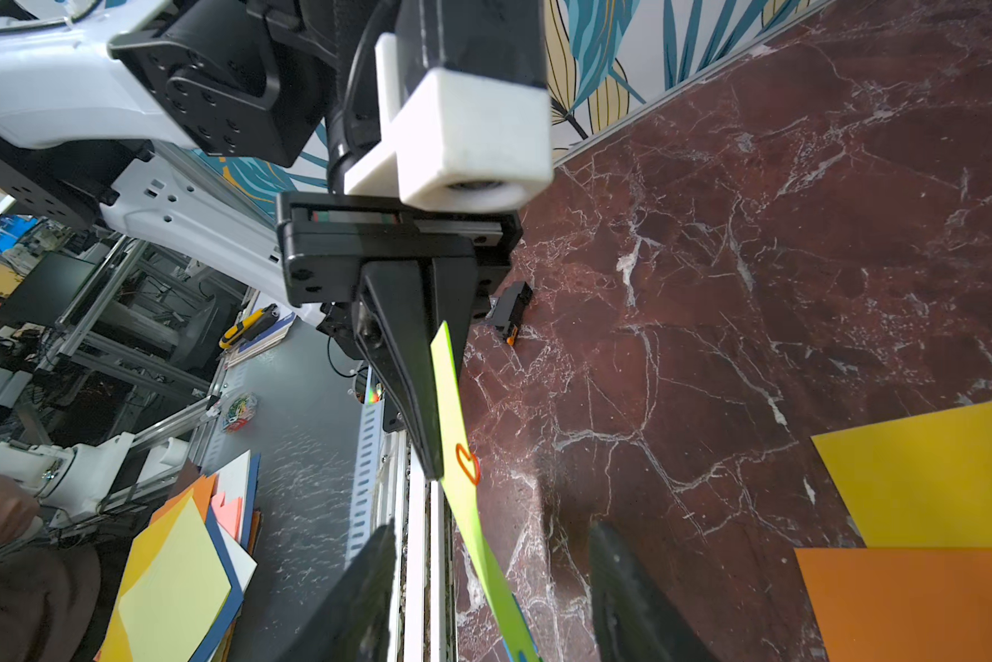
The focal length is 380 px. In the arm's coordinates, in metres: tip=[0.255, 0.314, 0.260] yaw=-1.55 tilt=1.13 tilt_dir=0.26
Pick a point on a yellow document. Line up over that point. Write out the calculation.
Yellow document: at (931, 476)
Where the gripper would land: (640, 589)
Gap right in the picture: about 0.187 m
Gap up in the picture: about 0.053 m
Picture right, in the arm's axes = (cos(yaw), sin(yaw)) = (cos(-1.55), sin(-1.55)) = (0.021, -1.000)
Picture up, in the arm's axes = (-sin(yaw), cos(yaw)) = (1.000, 0.021)
Move = gap right * picture right + gap up * picture up = 0.187 * (0.021, -1.000) + 0.053 * (1.000, 0.021) = (0.057, -0.186) m
New position = tip + move = (0.255, 0.314) + (0.057, -0.186) = (0.312, 0.128) m
Length of the move = sqrt(0.057^2 + (-0.186)^2) = 0.195 m
Lined up before moving (within 0.02 m)? 0.195 >= 0.02, so no
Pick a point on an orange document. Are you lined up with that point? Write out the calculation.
Orange document: at (901, 624)
Where the gripper would land: (640, 589)
Gap right in the picture: about 0.140 m
Gap up in the picture: about -0.018 m
Picture right, in the arm's axes = (cos(yaw), sin(yaw)) = (cos(-1.55), sin(-1.55)) = (0.021, -1.000)
Picture up, in the arm's axes = (-sin(yaw), cos(yaw)) = (1.000, 0.021)
Move = gap right * picture right + gap up * picture up = 0.140 * (0.021, -1.000) + (-0.018) * (1.000, 0.021) = (-0.015, -0.140) m
New position = tip + move = (0.255, 0.314) + (-0.015, -0.140) = (0.240, 0.174) m
Length of the move = sqrt((-0.015)^2 + (-0.140)^2) = 0.141 m
Lined up (within 0.02 m)? 0.141 >= 0.02, so no
